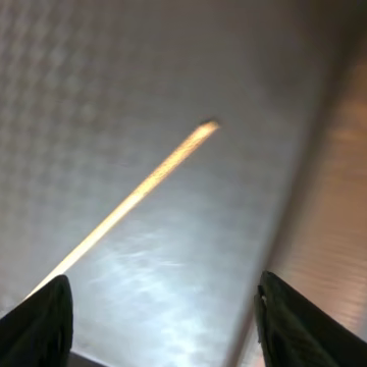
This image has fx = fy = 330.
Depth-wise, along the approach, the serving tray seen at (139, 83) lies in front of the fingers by 18.0 cm.
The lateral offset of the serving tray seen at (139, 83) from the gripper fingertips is 1.4 cm to the left.
